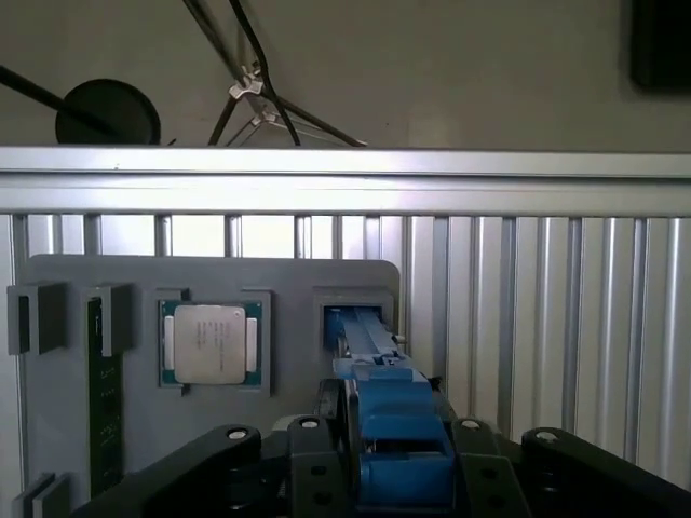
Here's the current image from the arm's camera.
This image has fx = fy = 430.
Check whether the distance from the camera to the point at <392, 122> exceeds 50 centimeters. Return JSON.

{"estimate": true}

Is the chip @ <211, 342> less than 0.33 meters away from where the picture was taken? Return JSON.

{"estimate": true}

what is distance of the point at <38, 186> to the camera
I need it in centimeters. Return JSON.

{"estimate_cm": 23.9}

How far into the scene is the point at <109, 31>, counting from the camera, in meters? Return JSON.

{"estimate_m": 1.015}

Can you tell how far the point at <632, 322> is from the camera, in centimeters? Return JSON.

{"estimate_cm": 26.3}

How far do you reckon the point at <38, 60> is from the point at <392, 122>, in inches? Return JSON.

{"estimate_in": 33.9}

